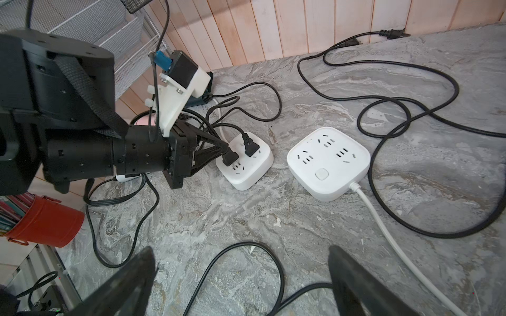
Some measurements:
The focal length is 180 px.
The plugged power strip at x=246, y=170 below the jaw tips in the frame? No.
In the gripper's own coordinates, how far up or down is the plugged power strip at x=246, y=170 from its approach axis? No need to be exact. 0.08 m down.
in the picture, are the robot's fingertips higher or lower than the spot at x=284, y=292 Higher.
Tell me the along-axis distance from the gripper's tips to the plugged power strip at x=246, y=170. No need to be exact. 0.22 m.
